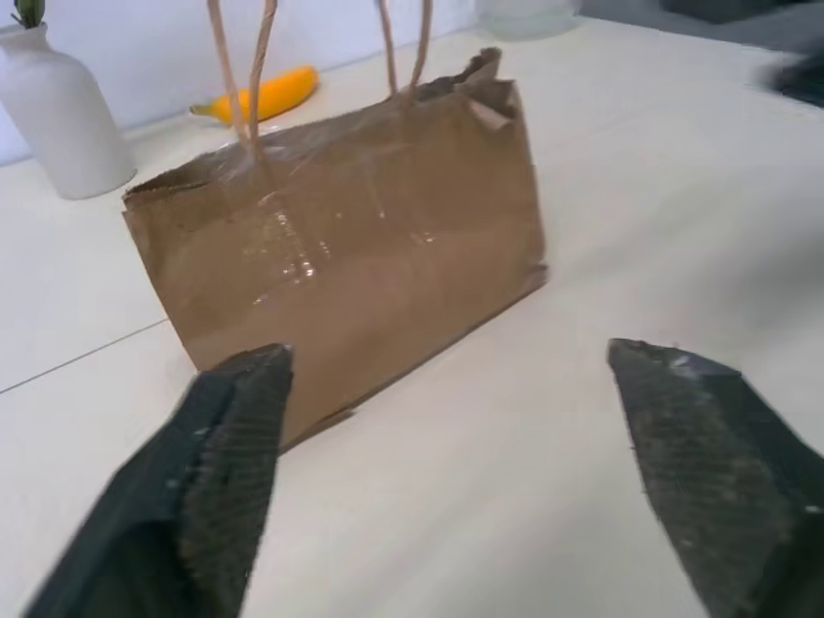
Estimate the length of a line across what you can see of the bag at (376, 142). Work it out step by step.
True size ≈ 21.0 cm
Opposite edges: (153, 284), (497, 66)
Size in pixels = √((497 - 153)² + (284 - 66)²) = 407 px
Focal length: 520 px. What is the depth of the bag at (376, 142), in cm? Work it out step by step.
Depth = focal length · true size / size in pixels = 520 · 21.0 / 407 = 26.8 cm
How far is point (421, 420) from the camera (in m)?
0.265
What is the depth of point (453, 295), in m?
0.284
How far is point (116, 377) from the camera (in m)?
0.315
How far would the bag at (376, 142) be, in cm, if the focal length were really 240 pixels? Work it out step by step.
Depth = focal length · true size / size in pixels = 240 · 21.0 / 407 = 12.4 cm
